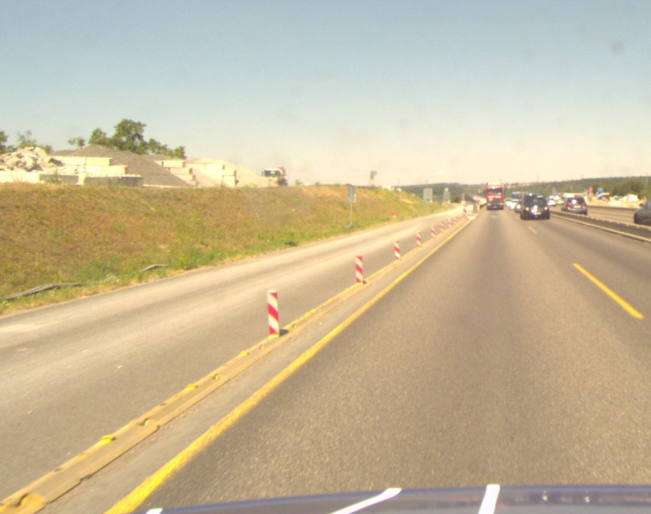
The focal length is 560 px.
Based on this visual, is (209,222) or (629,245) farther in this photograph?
(209,222)

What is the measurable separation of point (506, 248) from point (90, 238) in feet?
40.9

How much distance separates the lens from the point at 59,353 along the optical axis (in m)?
8.16

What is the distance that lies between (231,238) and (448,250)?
1166 centimetres

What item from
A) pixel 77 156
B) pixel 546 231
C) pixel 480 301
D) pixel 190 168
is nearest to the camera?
pixel 480 301

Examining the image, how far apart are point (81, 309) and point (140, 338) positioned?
3.53m

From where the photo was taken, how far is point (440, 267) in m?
13.6

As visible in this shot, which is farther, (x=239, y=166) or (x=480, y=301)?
(x=239, y=166)

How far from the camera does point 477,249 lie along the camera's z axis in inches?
701

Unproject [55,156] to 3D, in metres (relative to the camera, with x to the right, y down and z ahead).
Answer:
(-19.43, -8.09, 51.18)

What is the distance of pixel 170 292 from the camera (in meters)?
13.1

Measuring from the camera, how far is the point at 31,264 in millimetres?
16857

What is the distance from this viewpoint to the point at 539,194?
39992 mm

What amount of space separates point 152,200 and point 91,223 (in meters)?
5.55

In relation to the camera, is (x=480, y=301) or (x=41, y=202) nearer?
(x=480, y=301)

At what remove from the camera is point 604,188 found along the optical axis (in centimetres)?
6591

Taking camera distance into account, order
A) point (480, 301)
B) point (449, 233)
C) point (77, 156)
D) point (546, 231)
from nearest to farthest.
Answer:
point (480, 301)
point (546, 231)
point (449, 233)
point (77, 156)

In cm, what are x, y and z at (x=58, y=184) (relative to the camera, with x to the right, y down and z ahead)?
(-896, -276, 2393)

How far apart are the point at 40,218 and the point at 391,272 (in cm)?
1106

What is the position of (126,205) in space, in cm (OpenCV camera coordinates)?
(-674, -203, 2375)

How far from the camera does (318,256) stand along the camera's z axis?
18.9 metres

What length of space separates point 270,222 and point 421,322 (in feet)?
81.2

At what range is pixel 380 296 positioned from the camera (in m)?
10.2
